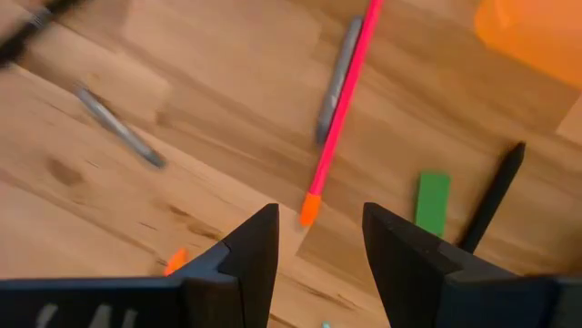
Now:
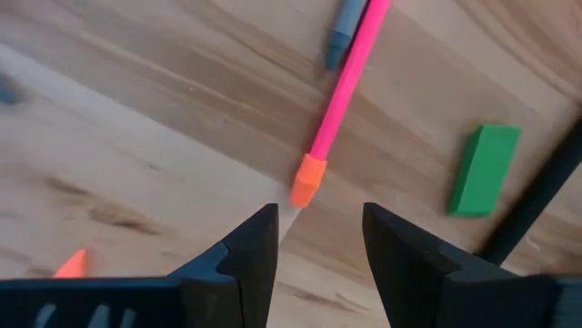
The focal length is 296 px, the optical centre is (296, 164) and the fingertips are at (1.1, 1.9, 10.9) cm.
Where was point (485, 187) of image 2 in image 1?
[431, 215]
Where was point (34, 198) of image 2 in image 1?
[162, 216]
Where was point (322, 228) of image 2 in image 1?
[323, 242]
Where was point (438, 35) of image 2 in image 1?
[383, 119]
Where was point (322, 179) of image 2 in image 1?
[319, 207]
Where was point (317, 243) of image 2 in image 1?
[321, 253]
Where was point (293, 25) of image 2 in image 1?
[296, 119]
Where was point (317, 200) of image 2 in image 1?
[318, 223]
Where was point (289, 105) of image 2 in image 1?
[296, 164]
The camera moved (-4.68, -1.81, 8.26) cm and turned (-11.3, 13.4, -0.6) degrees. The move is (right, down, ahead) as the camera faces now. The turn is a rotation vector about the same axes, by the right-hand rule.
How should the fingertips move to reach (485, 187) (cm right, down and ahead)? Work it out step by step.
Match in image 1: (431, 215)
Lens distortion: small
Without the rotation = (431, 215) rotated by (11.3, -13.4, 0.6) degrees = (353, 155)
Disparity in x = 353 − 485 = -132 px
Pixels from centre = 353 − 296 = 57 px
Depth = (focal length × move right − pixels from centre × move ahead) ÷ disparity = (296 × (-4.68) − 57 × 8.26) ÷ (-132) = (-1385.28 − 470.82) ÷ (-132) = -1856.1 ÷ (-132) = 14.1 cm
Right of the camera = (x − centre x) × depth ÷ focal length = (485 − 296) × 14.1 ÷ 296 = 9.0 cm
Down from the camera = (y − centre y) × depth ÷ focal length = (187 − 164) × 14.1 ÷ 296 = 1.1 cm
From the fingertips = (right, down, depth) − fingertips = (9.0, 1.1, 14.1) − (1.1, 1.9, 10.9) = (7.9, -0.8, 3.2) cm
Between the fingers? no
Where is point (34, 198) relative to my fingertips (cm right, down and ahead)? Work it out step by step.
Match in image 1: (162, 216)
Lens distortion: small
Without the rotation = (162, 216) rotated by (11.3, -13.4, 0.6) degrees = (70, 158)
Disparity in y = 158 − 198 = -40 px
Pixels from centre = 158 − 164 = -6 px
Depth = (focal length × move down − pixels from centre × move ahead) ÷ disparity = (296 × (-1.81) − (-6) × 8.26) ÷ (-40) = (-535.76 − (-49.56)) ÷ (-40) = -486.2 ÷ (-40) = 12.2 cm
Right of the camera ≈ -11.0 cm
Down from the camera ≈ 1.4 cm
From the fingertips = (right, down, depth) − fingertips = (-11.0, 1.4, 12.2) − (1.1, 1.9, 10.9) = (-12.1, -0.5, 1.3) cm
Between the fingers? no
